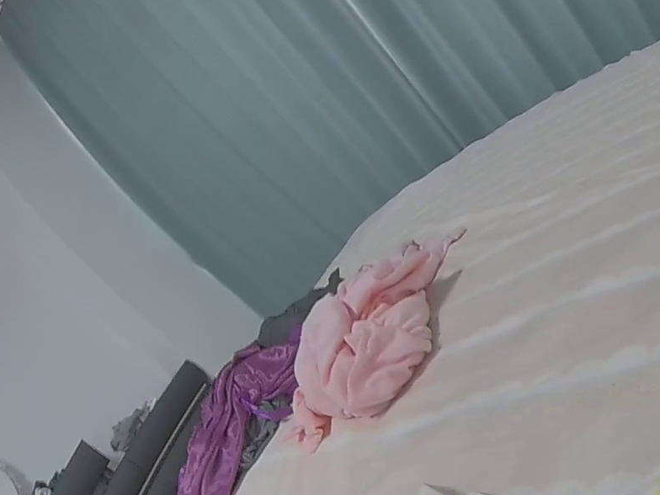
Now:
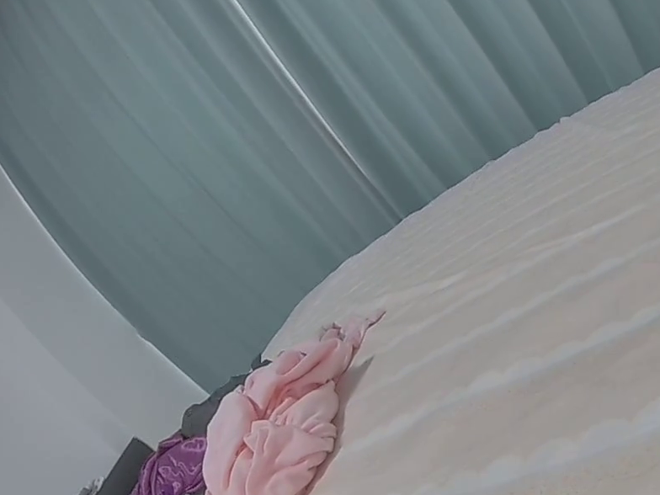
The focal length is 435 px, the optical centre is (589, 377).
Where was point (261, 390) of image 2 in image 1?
[356, 295]
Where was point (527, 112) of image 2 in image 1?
[595, 47]
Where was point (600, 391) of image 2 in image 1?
out of view
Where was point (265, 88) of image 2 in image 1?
[326, 17]
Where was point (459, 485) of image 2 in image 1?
[584, 372]
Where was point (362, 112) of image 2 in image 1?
[425, 41]
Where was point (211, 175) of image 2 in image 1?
[270, 104]
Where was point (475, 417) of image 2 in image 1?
[592, 315]
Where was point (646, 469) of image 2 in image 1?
out of view
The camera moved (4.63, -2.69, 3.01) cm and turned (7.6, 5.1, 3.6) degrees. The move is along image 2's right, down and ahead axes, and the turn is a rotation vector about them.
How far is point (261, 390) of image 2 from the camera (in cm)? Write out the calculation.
Match in image 1: (356, 295)
Lens distortion: too large to triangulate
Depth ≈ 37.2 cm
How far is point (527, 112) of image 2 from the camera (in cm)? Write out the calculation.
Match in image 1: (595, 47)
Lens distortion: too large to triangulate
Depth ≈ 128.1 cm
